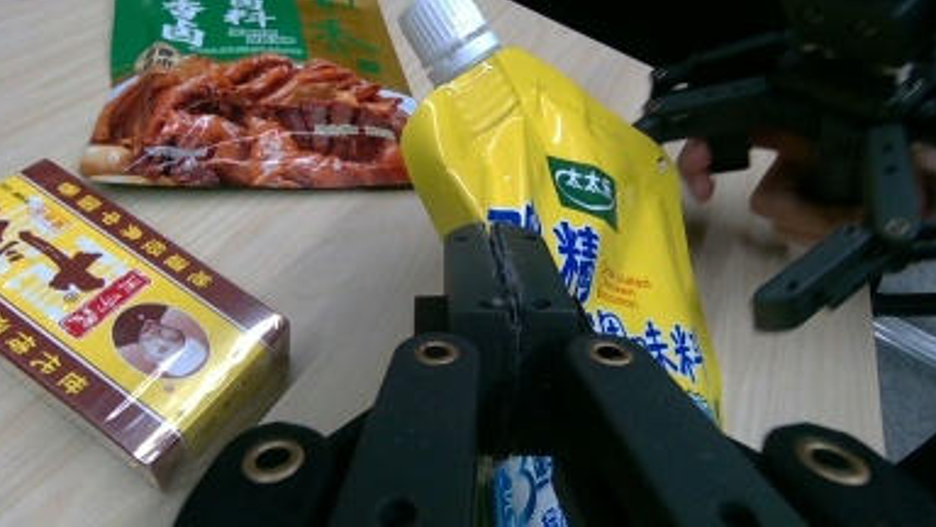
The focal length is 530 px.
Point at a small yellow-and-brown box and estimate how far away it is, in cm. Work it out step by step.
Position in the image: (125, 330)
Edges: (38, 390), (161, 235)
Size in pixels = √((161 - 38)² + (390 - 235)²) = 198 px
Actual size ≈ 6.1 cm
Depth = focal length × actual size / size in pixels = 530 × 6.1 / 198 = 16.3 cm
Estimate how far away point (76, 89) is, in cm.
26.2
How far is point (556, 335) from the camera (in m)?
0.079
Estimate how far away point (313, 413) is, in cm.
18.6
